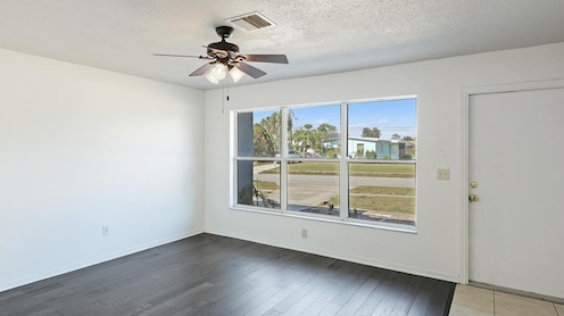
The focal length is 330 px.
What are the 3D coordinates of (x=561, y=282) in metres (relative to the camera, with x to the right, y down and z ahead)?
(2.64, 1.18, 3.32)

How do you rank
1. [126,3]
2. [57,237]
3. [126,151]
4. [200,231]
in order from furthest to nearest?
1. [200,231]
2. [126,151]
3. [57,237]
4. [126,3]

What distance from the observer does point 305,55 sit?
3.58 metres

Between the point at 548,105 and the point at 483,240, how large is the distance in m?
1.47

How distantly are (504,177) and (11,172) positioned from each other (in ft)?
16.6

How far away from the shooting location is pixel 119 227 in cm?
437

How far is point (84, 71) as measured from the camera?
3.92m

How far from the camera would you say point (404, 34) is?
119 inches

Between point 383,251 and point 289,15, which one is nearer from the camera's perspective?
point 289,15

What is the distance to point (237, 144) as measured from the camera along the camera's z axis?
216 inches

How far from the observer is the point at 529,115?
3426 millimetres

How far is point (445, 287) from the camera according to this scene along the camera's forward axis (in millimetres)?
3604

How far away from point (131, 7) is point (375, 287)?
3.42 meters

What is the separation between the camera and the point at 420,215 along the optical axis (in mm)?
3957

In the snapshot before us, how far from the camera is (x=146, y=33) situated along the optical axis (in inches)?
113

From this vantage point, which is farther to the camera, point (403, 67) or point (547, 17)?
point (403, 67)

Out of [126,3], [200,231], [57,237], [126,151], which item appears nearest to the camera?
[126,3]

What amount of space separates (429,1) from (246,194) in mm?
3894

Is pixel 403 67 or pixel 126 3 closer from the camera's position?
pixel 126 3

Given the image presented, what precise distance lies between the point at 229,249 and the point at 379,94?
9.53 ft

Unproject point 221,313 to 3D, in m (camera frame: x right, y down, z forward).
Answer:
(-0.54, 1.36, 2.92)

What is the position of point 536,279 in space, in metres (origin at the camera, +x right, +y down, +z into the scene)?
(2.48, 1.19, 3.42)

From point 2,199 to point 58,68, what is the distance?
1524mm
